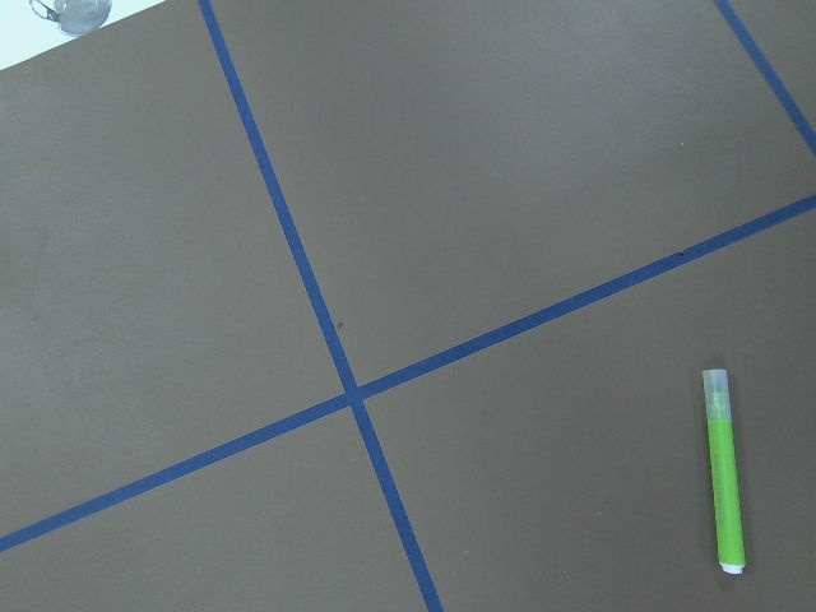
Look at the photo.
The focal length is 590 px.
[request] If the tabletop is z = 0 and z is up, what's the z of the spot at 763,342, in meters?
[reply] Its height is 0.000 meters.
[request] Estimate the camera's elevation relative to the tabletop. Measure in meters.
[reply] It's 0.443 meters up.
